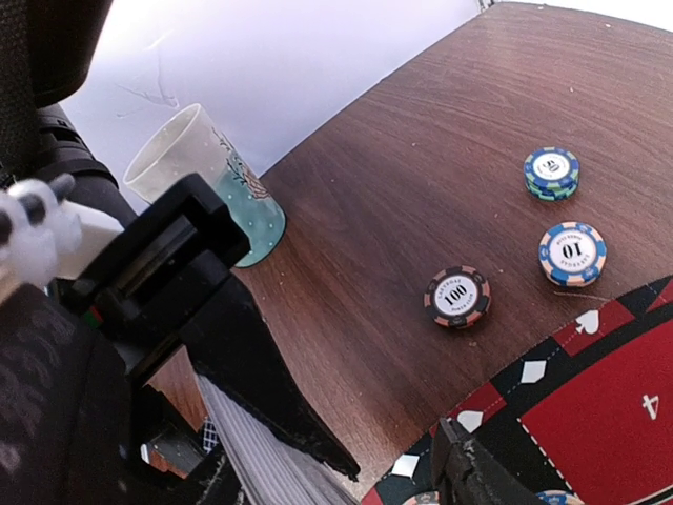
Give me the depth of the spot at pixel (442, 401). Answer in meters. 0.180 meters
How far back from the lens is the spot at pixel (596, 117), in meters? 0.228 meters
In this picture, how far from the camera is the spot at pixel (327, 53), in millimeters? 439 millimeters
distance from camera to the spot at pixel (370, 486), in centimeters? 16.8 centimeters
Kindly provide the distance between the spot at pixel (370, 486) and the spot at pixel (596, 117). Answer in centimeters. 31.5 centimeters
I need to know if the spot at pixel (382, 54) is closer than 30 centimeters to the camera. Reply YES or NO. NO
